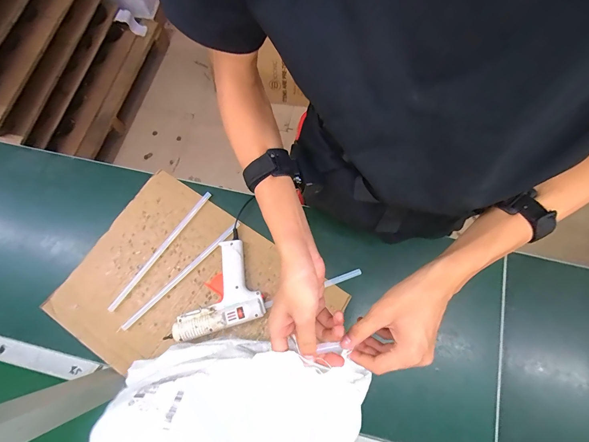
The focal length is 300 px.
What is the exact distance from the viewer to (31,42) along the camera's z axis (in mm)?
1130

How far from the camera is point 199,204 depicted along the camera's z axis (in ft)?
2.135

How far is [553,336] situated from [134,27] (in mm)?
1943

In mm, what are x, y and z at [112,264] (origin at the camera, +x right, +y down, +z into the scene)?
(-377, 90, 626)

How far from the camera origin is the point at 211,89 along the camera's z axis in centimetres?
165.5

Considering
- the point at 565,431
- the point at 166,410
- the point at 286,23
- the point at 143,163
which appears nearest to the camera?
the point at 286,23

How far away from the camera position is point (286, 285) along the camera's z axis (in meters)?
0.339

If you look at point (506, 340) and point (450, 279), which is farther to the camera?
point (506, 340)

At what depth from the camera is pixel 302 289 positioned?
13.08 inches

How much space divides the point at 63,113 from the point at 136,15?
63.3 cm

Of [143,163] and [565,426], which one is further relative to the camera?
[143,163]

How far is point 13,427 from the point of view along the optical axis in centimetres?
34.9

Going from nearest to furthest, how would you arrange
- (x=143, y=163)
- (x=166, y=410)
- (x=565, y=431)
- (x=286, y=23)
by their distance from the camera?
(x=286, y=23), (x=166, y=410), (x=565, y=431), (x=143, y=163)

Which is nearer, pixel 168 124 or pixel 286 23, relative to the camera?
pixel 286 23

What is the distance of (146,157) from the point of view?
1.488 m

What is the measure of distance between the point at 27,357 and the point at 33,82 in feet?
3.638

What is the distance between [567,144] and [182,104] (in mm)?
1676

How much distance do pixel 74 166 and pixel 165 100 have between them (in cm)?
105.1

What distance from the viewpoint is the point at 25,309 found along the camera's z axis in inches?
25.36

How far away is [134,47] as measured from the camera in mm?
1487

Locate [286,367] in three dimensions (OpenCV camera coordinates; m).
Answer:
(-0.009, 0.166, 0.343)

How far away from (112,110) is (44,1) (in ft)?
1.405

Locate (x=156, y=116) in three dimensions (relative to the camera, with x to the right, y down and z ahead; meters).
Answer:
(-0.711, -0.536, 1.555)
